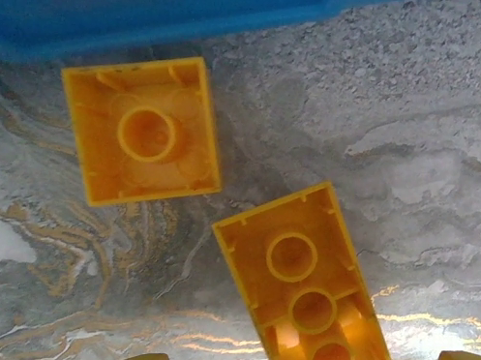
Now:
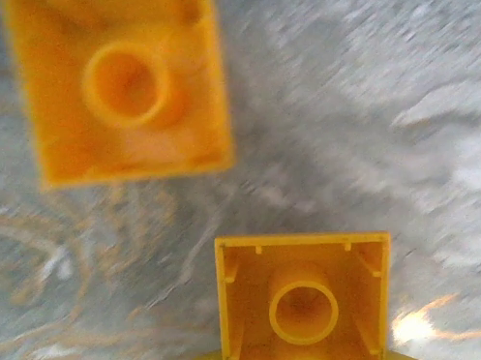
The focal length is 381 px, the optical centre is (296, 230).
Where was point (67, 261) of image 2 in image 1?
[94, 262]
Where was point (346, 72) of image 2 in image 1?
[307, 116]
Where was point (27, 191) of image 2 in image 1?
[65, 208]
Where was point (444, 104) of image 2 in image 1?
[382, 138]
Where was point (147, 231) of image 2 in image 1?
[156, 238]
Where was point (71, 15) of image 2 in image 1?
[107, 85]
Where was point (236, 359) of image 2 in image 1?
moved
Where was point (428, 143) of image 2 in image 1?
[371, 168]
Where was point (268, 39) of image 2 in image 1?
[248, 93]
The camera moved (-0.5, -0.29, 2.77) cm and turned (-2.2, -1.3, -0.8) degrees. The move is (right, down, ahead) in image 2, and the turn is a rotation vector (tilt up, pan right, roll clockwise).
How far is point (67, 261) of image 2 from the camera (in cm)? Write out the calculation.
Same point in image 1: (94, 262)
Lens distortion: small
Corrected for the turn = (94, 262) rotated by (2.2, 1.3, 0.8) degrees = (105, 244)
Disparity in x = 105 - 67 = 38 px
Pixels from centre = 105 - 296 = -191 px
Depth = (focal length * move right - pixels from centre * move ahead) / disparity = (381 * (-0.5) - (-191) * 2.77) / 38 = (-190.5 - (-529.07)) / 38 = 338.57 / 38 = 8.9 cm
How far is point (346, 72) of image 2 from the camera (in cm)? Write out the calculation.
Same point in image 1: (307, 116)
Lens distortion: small
Corrected for the turn = (307, 116) rotated by (2.2, 1.3, 0.8) degrees = (318, 100)
Disparity in x = 318 - 346 = -28 px
Pixels from centre = 318 - 296 = 22 px
Depth = (focal length * move right - pixels from centre * move ahead) / disparity = (381 * (-0.5) - 22 * 2.77) / (-28) = (-190.5 - 60.94) / (-28) = -251.44 / (-28) = 9.0 cm
